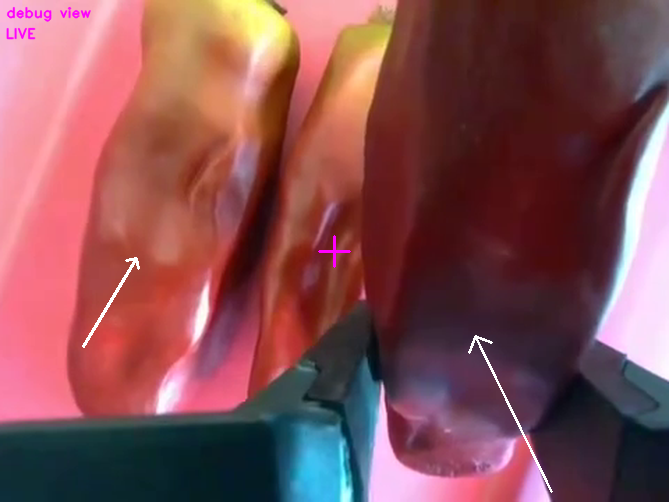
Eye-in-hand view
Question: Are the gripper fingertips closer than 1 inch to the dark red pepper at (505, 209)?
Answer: nope

